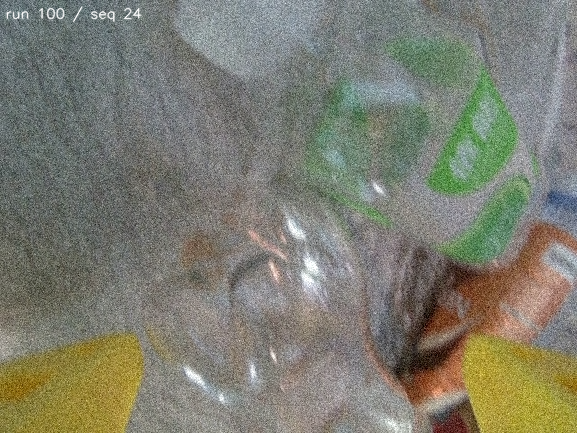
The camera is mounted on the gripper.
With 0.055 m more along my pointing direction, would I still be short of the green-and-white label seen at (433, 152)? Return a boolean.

false

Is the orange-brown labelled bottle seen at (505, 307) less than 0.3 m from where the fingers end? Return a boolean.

true

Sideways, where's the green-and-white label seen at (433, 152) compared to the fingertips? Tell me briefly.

Best guess: 0.036 m right.

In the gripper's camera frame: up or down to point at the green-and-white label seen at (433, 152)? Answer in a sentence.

The gripper should go up.

